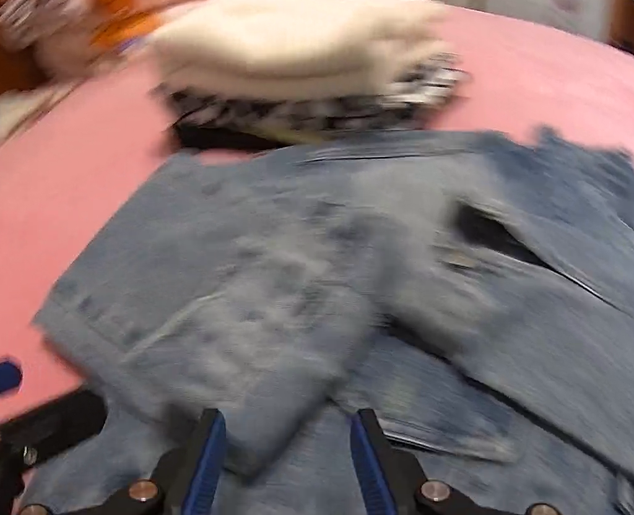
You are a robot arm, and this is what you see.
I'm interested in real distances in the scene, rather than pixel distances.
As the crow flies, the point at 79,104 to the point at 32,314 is 71.1 centimetres.
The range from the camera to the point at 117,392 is 19.1 centimetres.
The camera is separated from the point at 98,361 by 20.7 centimetres.
